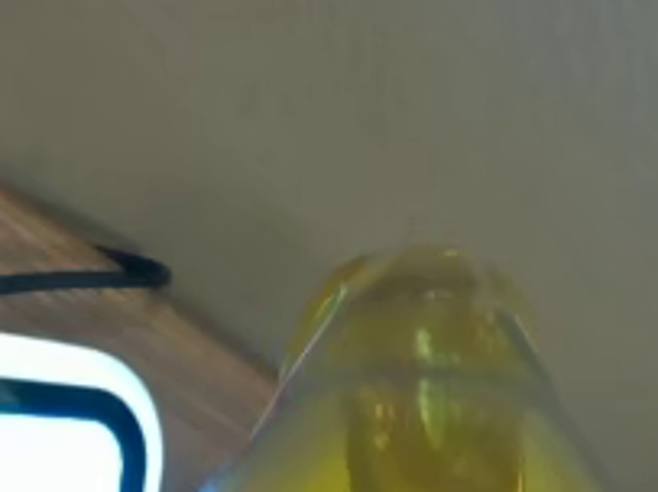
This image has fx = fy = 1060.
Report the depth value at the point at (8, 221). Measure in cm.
32.0 centimetres

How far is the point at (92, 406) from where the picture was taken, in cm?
20.7 centimetres

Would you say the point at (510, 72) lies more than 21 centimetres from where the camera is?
yes

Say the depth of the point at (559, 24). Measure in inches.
10.0 inches

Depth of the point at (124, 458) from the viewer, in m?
0.213 metres

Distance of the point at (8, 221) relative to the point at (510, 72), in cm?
15.5 centimetres

